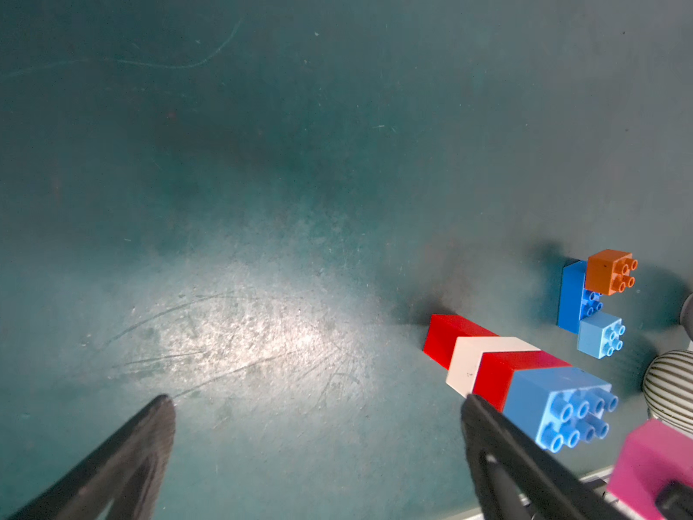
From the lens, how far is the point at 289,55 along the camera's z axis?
148mm

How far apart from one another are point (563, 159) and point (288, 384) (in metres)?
0.29

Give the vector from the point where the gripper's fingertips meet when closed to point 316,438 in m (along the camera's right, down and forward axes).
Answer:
(-0.013, 0.071, 0.115)

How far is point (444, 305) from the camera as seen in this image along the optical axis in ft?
0.80

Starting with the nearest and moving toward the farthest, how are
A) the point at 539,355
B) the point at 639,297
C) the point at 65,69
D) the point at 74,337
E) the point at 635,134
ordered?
the point at 65,69 < the point at 74,337 < the point at 539,355 < the point at 635,134 < the point at 639,297

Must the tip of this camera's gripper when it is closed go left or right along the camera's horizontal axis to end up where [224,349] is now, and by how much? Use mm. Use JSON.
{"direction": "left", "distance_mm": 62}

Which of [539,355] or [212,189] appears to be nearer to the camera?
[212,189]

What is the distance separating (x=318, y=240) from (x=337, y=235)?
0.01 metres

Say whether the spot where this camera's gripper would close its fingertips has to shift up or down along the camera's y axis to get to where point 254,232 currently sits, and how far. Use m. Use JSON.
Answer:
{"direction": "up", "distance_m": 0.063}

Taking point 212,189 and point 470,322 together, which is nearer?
point 212,189

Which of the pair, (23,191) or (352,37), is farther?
(352,37)

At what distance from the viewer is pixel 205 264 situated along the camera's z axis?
0.15m

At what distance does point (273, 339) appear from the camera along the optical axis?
17.8 centimetres

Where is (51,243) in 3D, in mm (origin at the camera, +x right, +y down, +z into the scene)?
(-131, -7, 116)

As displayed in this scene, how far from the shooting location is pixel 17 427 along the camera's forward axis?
0.12 meters

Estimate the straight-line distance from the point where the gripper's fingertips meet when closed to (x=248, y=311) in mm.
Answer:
88

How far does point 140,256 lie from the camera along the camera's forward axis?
13.4cm

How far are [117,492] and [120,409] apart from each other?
0.342 ft

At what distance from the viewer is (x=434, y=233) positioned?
0.22 metres

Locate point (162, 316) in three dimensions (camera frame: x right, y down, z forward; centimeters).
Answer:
(-9.7, 2.8, 14.4)

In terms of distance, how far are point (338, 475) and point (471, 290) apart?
174mm

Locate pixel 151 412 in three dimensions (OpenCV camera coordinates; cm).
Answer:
(-5.6, 4.1, 7.9)

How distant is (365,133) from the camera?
178mm

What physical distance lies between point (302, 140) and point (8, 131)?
126 millimetres

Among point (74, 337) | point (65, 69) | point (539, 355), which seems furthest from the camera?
point (539, 355)

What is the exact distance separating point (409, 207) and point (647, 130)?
1.011 feet

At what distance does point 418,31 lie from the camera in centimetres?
18.1
